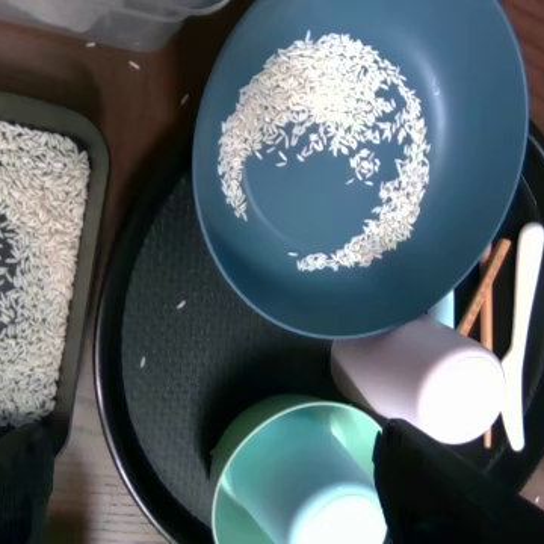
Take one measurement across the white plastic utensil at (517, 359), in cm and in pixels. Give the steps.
Physical span ≈ 16.3 cm
Edge pixels: (509, 439), (531, 224)
Apparent span = √((531 - 509)² + (439 - 224)²) = 216 px
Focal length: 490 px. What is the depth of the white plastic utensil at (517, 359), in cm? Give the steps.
Depth = focal length × physical span / apparent span = 490 × 16.3 / 216 = 37.0 cm
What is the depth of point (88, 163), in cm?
27.5
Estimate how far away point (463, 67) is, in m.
0.276
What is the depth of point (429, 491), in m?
0.075
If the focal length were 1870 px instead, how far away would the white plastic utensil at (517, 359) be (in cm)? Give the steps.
Depth = focal length × physical span / apparent span = 1870 × 16.3 / 216 = 141.1 cm
